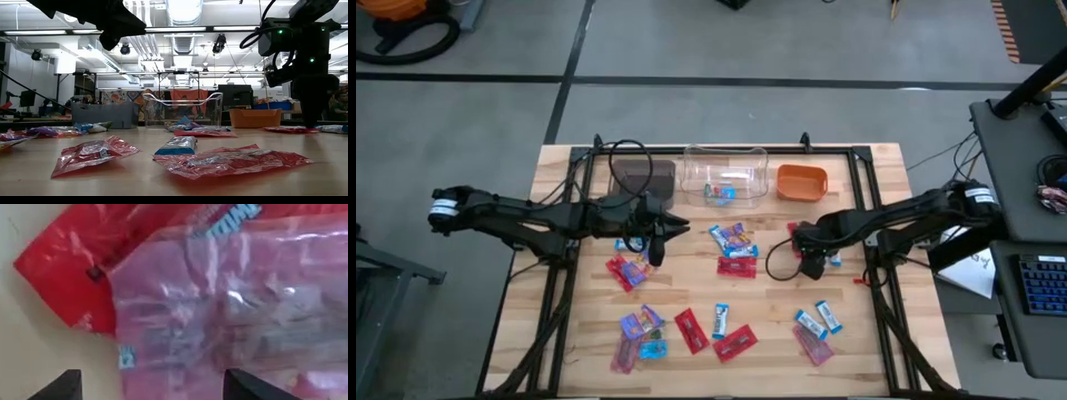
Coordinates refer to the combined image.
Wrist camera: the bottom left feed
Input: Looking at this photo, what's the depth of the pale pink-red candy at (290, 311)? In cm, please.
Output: 11.7 cm or so.
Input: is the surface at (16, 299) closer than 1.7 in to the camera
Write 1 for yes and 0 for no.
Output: 0
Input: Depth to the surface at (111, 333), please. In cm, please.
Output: Close to 11.0 cm.
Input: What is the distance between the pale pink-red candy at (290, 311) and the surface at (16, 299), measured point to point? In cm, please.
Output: Around 8.3 cm, point to point.
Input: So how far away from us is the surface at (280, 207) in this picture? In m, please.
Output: Around 0.112 m.
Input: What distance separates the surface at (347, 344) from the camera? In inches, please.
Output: About 4.9 in.
